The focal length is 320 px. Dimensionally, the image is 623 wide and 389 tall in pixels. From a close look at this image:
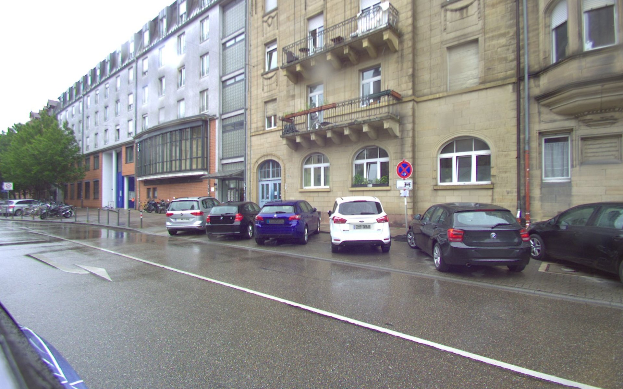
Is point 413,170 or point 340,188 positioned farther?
point 340,188

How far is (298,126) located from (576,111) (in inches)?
468

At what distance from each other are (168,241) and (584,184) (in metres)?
14.7

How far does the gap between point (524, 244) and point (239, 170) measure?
18.7 meters

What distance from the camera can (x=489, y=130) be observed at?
12046 mm

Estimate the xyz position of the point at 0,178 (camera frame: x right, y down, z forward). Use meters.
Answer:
(-49.40, -2.39, 52.21)

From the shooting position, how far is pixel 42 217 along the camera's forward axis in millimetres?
24535

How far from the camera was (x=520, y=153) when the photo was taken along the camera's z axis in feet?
37.6

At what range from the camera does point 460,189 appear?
12.7 meters

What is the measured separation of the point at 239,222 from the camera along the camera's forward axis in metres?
11.9

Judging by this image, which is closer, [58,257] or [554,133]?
[58,257]

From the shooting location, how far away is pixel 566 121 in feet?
34.8

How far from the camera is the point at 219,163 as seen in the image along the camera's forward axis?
2382 centimetres

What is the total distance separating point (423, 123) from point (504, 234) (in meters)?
8.41

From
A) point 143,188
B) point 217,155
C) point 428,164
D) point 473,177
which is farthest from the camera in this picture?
point 143,188

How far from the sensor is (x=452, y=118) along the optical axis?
12922mm

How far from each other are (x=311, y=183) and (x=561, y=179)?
10.6 meters

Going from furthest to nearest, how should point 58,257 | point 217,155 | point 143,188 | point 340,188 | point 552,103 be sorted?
point 143,188
point 217,155
point 340,188
point 552,103
point 58,257

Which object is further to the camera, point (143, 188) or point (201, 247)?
point (143, 188)

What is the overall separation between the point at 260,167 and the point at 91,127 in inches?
1365

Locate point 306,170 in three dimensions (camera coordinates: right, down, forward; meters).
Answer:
(-0.03, -1.28, 18.22)

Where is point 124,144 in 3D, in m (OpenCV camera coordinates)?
(-20.12, -5.30, 35.72)

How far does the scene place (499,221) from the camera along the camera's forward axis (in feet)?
20.6
